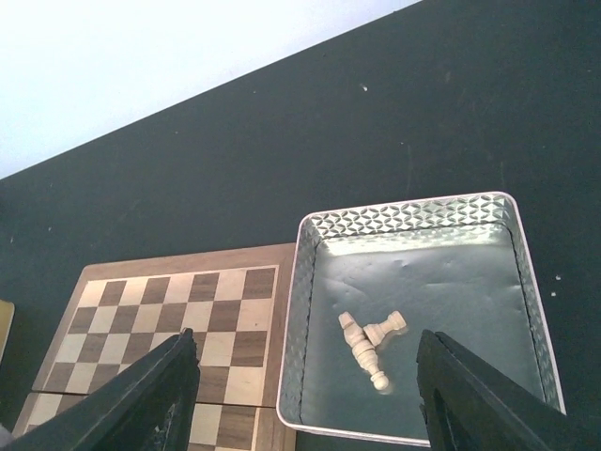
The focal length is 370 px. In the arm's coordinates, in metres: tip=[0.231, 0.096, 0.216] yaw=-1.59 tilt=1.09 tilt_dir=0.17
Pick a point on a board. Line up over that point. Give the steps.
Board: at (222, 427)
Where the gripper would land: (408, 430)
Offset right in the picture ~ -0.136 m
Offset up in the picture ~ 0.003 m
Picture right, in the arm's axes = (cos(yaw), sin(yaw)) = (cos(-1.59), sin(-1.59)) = (-0.019, -1.000)
Picture up, in the arm's axes = (-sin(yaw), cos(yaw)) = (1.000, -0.019)
Move = offset right * picture right + offset up * picture up = -0.136 * (-0.019, -1.000) + 0.003 * (1.000, -0.019) = (0.006, 0.136) m
New position = tip + move = (0.231, 0.096) + (0.006, 0.136) = (0.237, 0.232) m
Length of the move = sqrt(0.006**2 + 0.136**2) = 0.136 m
Lined up to begin with (within 0.02 m)? 0.136 >= 0.02, so no
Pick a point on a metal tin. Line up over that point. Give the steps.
Metal tin: at (443, 260)
Where the gripper would land: (408, 430)
Offset right in the picture ~ 0.049 m
Offset up in the picture ~ 0.124 m
Picture right, in the arm's axes = (cos(yaw), sin(yaw)) = (cos(-1.59), sin(-1.59)) = (-0.019, -1.000)
Picture up, in the arm's axes = (-sin(yaw), cos(yaw)) = (1.000, -0.019)
Move = offset right * picture right + offset up * picture up = 0.049 * (-0.019, -1.000) + 0.124 * (1.000, -0.019) = (0.123, -0.051) m
New position = tip + move = (0.231, 0.096) + (0.123, -0.051) = (0.354, 0.045) m
Length of the move = sqrt(0.123**2 + (-0.051)**2) = 0.133 m
Lined up to begin with (within 0.02 m)? 0.133 >= 0.02, so no
